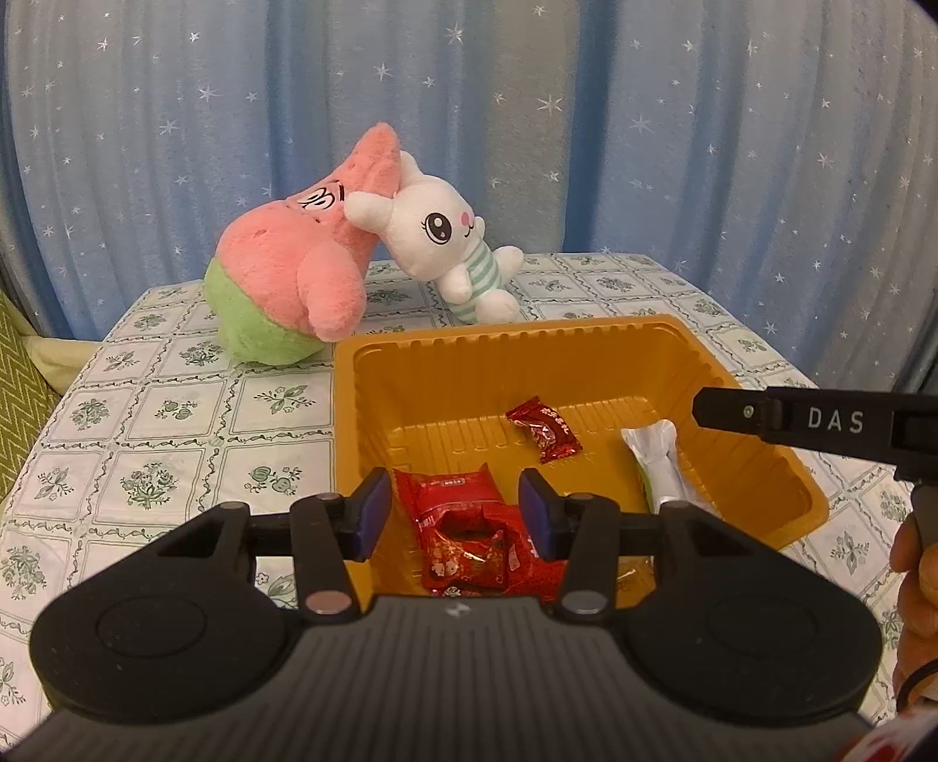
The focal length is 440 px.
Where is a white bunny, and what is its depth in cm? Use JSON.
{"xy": [428, 225], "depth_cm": 36.3}
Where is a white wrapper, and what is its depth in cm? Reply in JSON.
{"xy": [652, 445], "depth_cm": 27.8}
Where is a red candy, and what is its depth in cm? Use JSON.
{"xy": [551, 432], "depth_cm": 29.7}
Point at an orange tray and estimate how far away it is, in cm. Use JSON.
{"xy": [421, 400], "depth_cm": 30.9}
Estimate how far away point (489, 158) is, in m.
0.586
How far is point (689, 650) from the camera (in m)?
0.044
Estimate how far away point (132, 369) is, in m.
0.357
